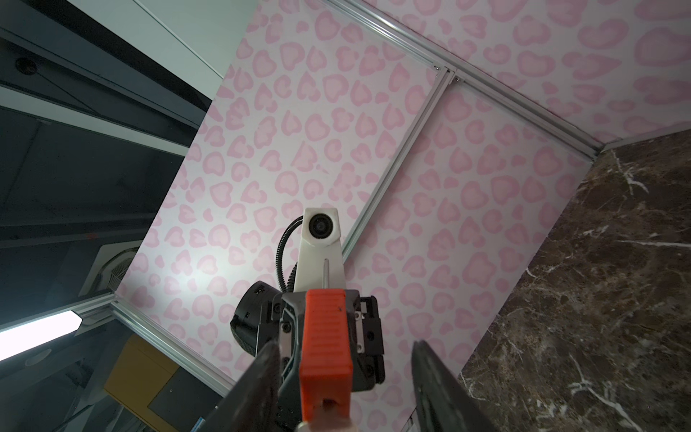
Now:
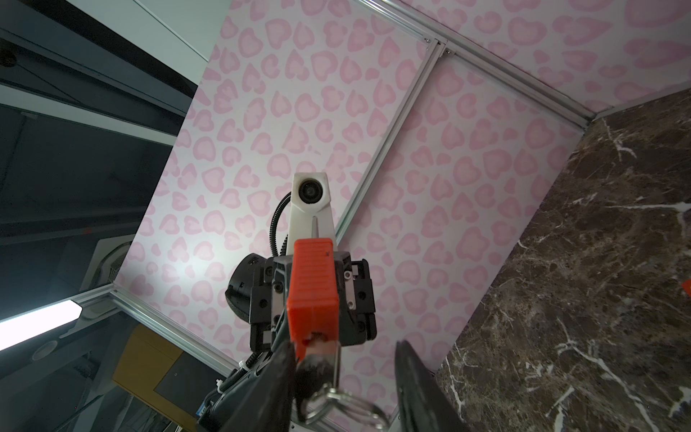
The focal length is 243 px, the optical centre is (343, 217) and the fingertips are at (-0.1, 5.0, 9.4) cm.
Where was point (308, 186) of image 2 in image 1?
[318, 221]
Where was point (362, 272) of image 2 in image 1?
[371, 310]
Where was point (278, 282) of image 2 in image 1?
[286, 322]
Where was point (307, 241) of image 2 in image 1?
[320, 291]
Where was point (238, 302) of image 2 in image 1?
[243, 333]
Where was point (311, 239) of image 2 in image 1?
[323, 290]
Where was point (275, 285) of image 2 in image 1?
[283, 325]
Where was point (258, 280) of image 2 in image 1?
[265, 316]
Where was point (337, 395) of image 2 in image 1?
out of view
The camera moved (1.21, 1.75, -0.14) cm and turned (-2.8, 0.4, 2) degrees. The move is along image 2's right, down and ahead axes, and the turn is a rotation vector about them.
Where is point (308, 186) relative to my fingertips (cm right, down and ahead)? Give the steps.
Match in image 1: (318, 221)
Lens distortion: small, but non-square pixels can throw off triangulation
Depth by eye ≈ 22.6 cm
Right of the camera ≈ -3.3 cm
Down from the camera ≈ -2.7 cm
Offset = (right, down, depth) - fingertips = (-3.3, -2.7, 22.6) - (-0.1, 5.0, 9.4) = (-3.2, -7.7, 13.2) cm
Between the fingers? no
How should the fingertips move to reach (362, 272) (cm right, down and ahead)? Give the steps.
Match in image 1: (371, 310)
Lens distortion: small, but non-square pixels can throw off triangulation
Depth by eye ≈ 22.4 cm
Right of the camera ≈ 1.8 cm
Down from the camera ≈ 4.8 cm
Offset = (right, down, depth) - fingertips = (1.8, 4.8, 22.4) - (-0.1, 5.0, 9.4) = (1.9, -0.2, 13.0) cm
Between the fingers? no
